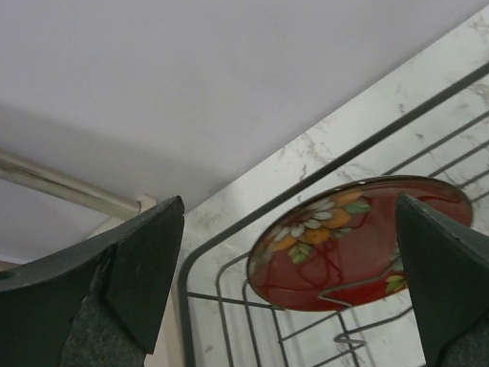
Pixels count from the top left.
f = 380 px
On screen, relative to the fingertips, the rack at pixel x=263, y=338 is lower.
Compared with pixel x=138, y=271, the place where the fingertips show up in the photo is higher.
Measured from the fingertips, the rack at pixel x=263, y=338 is 26.0 centimetres away.
